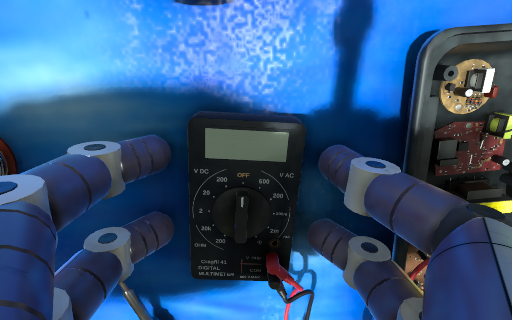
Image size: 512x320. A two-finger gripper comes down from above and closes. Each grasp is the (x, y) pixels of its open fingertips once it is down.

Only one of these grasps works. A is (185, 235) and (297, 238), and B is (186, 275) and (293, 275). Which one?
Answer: A

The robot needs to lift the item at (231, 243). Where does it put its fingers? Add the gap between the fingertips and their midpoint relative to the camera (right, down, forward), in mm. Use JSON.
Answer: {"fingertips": [[184, 197], [302, 199]], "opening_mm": 90, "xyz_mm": [-9, 29, 211]}

